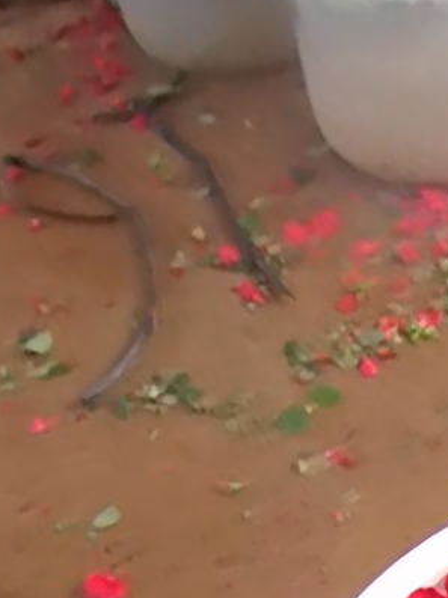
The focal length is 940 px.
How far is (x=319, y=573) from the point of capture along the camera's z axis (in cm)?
104.4

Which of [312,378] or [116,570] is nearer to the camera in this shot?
[116,570]

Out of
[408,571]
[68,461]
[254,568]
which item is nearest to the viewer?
[408,571]

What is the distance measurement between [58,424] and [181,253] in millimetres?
349

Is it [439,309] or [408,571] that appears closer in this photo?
[408,571]

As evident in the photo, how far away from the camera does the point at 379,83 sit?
137.4cm

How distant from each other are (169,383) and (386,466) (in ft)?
1.046

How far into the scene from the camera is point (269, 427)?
1200 millimetres

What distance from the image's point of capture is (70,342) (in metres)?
1.353

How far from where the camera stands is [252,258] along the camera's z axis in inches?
55.91

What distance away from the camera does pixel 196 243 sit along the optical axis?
147.1 centimetres

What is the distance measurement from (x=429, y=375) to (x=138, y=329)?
1.365 feet

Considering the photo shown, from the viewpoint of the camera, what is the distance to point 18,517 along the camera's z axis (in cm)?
113.6

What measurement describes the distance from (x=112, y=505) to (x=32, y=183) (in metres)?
0.572

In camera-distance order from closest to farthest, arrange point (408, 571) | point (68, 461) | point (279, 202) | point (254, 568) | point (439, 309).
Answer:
point (408, 571) → point (254, 568) → point (68, 461) → point (439, 309) → point (279, 202)

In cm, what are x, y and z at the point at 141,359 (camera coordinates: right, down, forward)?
(-11.4, 8.5, 131.3)

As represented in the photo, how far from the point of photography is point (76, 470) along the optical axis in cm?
119.4

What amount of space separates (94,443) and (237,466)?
0.200 metres

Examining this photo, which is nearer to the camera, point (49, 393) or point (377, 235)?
point (49, 393)

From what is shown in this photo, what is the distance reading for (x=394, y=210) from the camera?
57.89 inches

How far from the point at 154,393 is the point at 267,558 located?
0.302 meters

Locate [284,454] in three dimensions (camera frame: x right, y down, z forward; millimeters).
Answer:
(75, 194, 1161)

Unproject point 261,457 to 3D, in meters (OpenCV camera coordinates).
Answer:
(0.046, 0.197, 1.158)
